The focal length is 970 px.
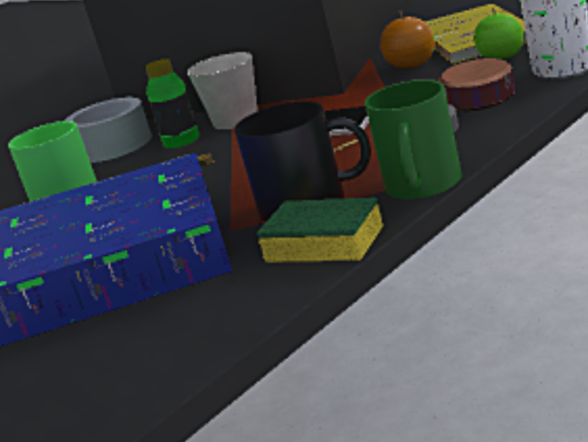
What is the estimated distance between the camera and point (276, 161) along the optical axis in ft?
2.964

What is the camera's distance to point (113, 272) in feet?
2.802

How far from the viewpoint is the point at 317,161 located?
914 mm

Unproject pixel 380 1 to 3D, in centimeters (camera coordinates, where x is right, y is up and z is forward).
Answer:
(12.9, 33.1, 144.2)

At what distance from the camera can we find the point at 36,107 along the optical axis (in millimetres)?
1562

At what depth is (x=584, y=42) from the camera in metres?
1.084

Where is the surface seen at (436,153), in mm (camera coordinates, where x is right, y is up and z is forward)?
(132, 63, 895)

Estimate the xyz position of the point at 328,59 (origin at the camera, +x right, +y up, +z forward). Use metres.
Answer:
(0.044, 0.206, 1.233)

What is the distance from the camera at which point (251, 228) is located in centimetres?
94.8

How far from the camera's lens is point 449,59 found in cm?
126.8

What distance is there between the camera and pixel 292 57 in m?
1.247

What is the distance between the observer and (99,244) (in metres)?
0.865
